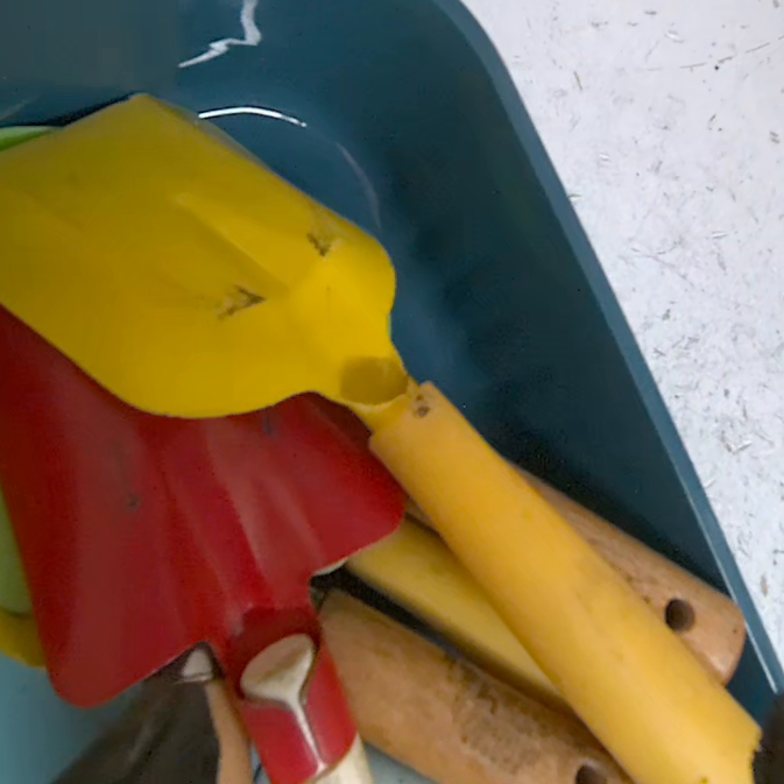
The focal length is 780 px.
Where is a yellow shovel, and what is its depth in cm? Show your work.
Position in the image: (217, 297)
Edges: (25, 144), (737, 704)
Apparent size = √((737 - 25)² + (704 - 144)²) = 906 px
Physical size ≈ 18.4 cm
Distance from the camera = focal length × physical size / apparent size = 780 × 18.4 / 906 = 15.8 cm
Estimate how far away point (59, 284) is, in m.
0.154
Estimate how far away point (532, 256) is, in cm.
21.5
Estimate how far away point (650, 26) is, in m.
0.304
